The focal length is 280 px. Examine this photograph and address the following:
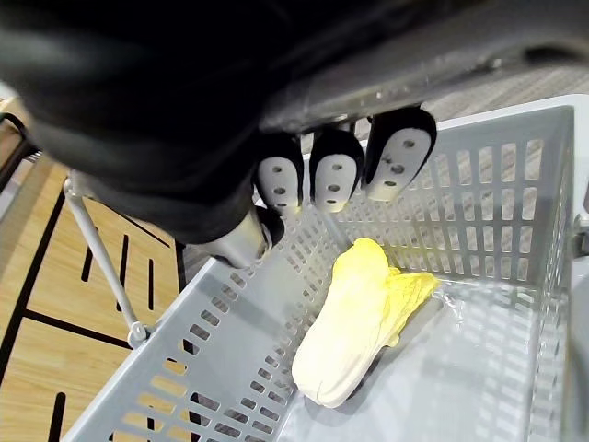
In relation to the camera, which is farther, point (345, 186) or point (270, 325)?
point (270, 325)

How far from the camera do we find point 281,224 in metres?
0.111

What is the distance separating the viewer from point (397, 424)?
0.246 meters

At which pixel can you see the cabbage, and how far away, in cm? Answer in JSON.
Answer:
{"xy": [359, 321], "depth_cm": 28.4}

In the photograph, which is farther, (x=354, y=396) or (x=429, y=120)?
(x=354, y=396)

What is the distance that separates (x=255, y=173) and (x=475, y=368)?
0.919 feet

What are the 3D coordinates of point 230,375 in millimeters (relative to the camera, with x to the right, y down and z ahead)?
(-51, 128, 246)

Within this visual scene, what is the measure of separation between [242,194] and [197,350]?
192mm

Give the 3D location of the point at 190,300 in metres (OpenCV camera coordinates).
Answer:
(-0.076, 0.054, 0.218)

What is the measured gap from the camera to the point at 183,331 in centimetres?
21.1

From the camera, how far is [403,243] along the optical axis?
29.4 cm

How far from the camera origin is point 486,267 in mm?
264

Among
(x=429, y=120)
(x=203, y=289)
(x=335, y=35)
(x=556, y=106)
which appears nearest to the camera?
(x=335, y=35)

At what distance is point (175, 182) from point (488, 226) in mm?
264

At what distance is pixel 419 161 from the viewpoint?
91 millimetres

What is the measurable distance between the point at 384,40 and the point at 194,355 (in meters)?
0.233

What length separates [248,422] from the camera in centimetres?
25.9

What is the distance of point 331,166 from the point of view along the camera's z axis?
0.296 ft
